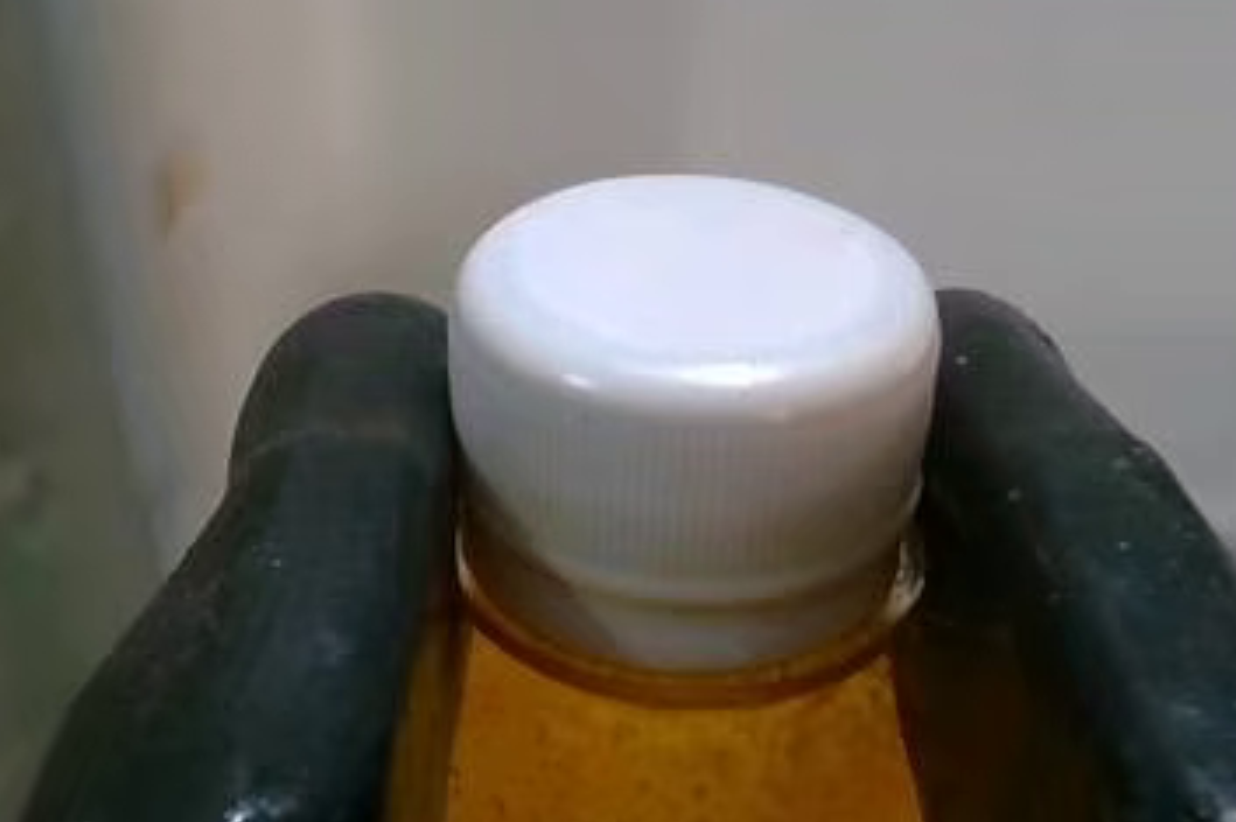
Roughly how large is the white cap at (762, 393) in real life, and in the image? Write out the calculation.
Physical size ≈ 2.6 cm
Endpoints: (453, 393), (933, 393)
Size in the image = 933 - 453 = 480 px
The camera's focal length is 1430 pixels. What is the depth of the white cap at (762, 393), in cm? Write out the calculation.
Distance from the camera = focal length * physical size / size in the image = 1430 * 2.6 / 480 = 7.7 cm
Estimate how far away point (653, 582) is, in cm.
7.5
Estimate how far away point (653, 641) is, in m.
0.077
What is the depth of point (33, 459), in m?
0.470
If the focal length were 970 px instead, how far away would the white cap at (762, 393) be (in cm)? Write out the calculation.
Distance from the camera = focal length * physical size / size in the image = 970 * 2.6 / 480 = 5.3 cm
